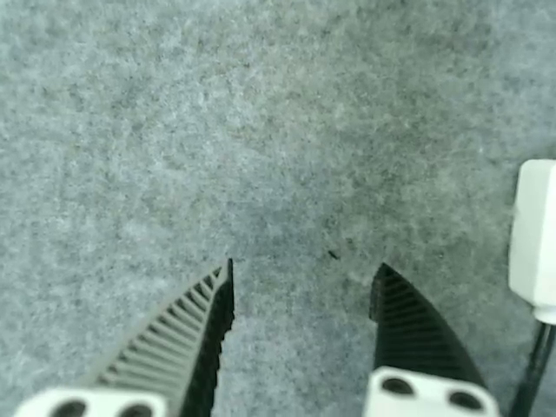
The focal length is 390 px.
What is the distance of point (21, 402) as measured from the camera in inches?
5.66

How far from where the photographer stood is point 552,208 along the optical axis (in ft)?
0.419

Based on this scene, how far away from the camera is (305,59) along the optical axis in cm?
14.6

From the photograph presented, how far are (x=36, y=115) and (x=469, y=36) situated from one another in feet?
0.532

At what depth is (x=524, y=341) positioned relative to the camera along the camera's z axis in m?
0.146

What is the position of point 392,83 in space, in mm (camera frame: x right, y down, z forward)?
(43, -46, 146)

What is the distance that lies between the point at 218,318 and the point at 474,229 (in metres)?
0.101

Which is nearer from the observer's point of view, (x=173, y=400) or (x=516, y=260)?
(x=173, y=400)

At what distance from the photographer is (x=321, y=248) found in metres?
0.146

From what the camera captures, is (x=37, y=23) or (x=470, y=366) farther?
(x=37, y=23)

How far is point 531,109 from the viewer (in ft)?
0.480

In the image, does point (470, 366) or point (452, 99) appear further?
point (452, 99)

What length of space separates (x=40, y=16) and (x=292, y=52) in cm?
9.4

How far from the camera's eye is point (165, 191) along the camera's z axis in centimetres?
14.5

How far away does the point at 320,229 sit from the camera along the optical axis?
146mm

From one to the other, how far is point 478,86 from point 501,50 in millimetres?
16

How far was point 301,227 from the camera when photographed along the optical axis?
146 millimetres

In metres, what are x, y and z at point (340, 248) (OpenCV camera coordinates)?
(0.024, 0.015, 0.146)

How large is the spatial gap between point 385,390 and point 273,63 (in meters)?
0.115

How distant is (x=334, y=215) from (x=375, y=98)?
4.6 cm

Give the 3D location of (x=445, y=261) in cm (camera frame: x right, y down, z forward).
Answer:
(6.3, 2.0, 14.6)
